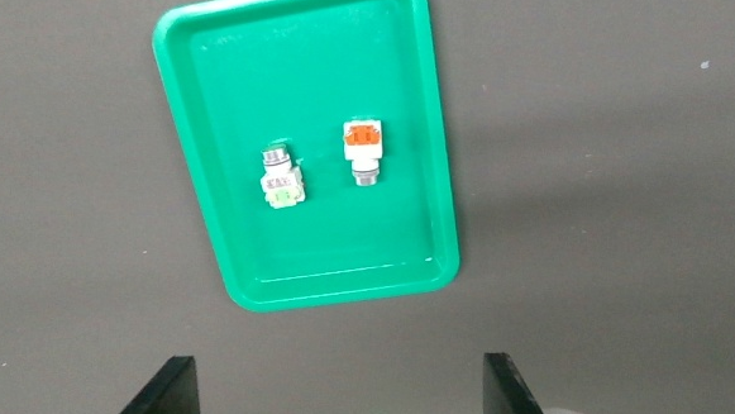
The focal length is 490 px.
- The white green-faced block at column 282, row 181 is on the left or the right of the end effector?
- left
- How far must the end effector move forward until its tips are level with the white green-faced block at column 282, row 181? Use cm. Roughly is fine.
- 35 cm
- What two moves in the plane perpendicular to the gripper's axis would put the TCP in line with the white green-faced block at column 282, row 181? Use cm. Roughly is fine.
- left 8 cm / up 5 cm
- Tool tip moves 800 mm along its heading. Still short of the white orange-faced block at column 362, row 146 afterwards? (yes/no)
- no
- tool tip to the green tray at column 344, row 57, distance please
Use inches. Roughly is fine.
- 15 in
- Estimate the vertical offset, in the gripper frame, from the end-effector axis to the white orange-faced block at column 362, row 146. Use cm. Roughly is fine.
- up 9 cm
